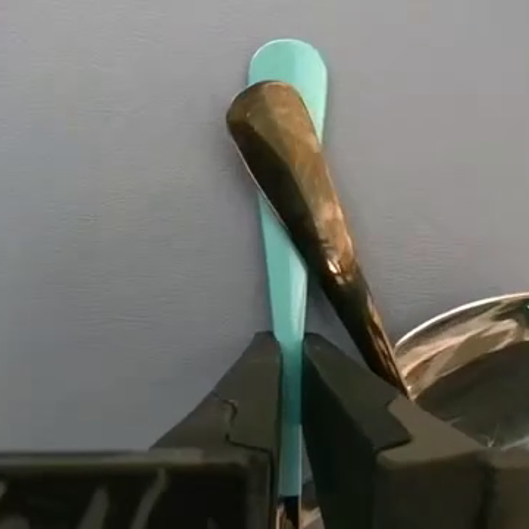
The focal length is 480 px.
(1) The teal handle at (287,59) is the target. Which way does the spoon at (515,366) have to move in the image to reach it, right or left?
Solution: left
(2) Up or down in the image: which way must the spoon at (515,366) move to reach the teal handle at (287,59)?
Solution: up
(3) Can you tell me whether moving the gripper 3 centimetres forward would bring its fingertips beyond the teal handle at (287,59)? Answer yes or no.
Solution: yes
